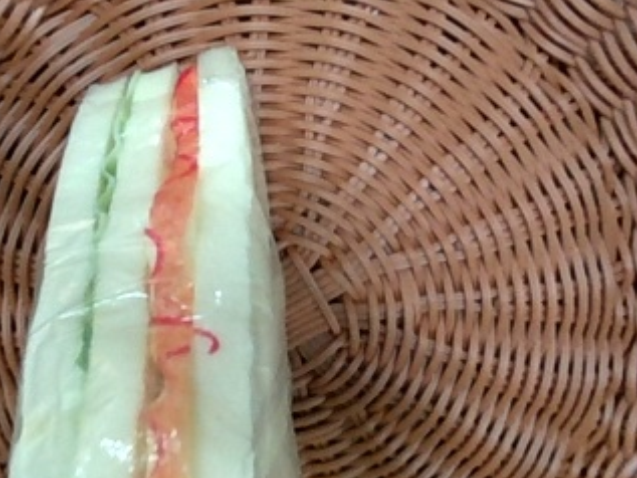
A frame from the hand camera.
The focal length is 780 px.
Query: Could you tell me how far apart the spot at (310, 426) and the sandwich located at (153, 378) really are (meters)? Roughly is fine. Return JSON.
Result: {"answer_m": 0.10}
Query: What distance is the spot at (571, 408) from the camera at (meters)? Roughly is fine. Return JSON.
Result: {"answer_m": 0.24}
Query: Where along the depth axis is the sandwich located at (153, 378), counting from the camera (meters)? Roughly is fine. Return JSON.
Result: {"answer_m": 0.15}
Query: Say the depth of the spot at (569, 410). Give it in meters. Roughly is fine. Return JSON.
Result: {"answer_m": 0.24}
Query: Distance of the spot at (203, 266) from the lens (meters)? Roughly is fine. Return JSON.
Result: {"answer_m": 0.17}
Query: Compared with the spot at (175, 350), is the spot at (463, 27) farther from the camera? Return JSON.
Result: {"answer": true}
